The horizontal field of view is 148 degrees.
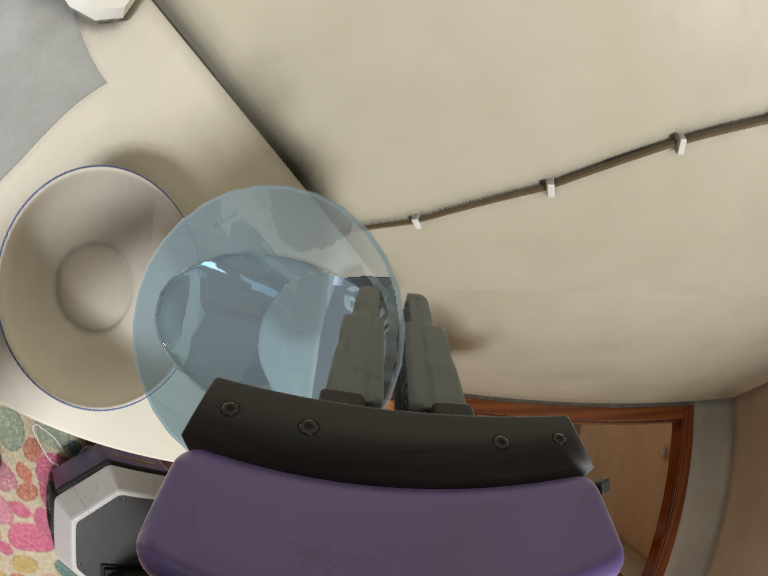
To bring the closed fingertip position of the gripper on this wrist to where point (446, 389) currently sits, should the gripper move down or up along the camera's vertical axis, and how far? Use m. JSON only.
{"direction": "down", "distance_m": 0.018}

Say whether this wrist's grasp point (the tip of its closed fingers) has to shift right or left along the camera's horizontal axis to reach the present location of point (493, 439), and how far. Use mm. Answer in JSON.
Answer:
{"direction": "right", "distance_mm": 23}

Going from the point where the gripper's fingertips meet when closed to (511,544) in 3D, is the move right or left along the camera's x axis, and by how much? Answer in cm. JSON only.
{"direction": "right", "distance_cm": 2.0}

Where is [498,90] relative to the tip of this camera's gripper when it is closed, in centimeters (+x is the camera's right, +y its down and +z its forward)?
(9.9, -18.8, 5.7)

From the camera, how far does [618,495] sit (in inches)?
81.74

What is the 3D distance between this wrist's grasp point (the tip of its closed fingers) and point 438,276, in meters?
0.390

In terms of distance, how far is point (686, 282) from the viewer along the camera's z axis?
317 millimetres

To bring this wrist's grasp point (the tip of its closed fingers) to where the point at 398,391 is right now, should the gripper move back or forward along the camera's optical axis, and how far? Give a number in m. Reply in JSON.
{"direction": "back", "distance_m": 0.038}

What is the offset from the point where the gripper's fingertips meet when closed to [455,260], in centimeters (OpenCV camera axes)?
(11.3, -5.8, 31.8)

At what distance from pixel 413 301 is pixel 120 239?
22.0 cm

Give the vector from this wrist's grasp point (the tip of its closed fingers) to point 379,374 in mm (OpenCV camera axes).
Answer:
(-4, 14, -62)

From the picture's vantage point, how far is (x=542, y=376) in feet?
3.169

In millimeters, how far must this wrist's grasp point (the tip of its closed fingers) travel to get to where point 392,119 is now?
219

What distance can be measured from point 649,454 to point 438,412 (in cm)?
338.5

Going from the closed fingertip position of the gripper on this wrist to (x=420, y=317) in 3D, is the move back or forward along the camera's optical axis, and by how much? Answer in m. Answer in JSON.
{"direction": "back", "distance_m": 0.027}

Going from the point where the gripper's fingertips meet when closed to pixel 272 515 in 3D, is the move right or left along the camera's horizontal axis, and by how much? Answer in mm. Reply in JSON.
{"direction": "left", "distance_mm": 21}

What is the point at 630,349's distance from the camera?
1.932 feet

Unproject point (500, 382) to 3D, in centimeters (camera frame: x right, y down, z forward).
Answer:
(50.4, 40.9, 118.0)

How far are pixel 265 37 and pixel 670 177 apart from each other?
443 millimetres

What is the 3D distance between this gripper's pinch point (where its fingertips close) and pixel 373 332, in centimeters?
4.3
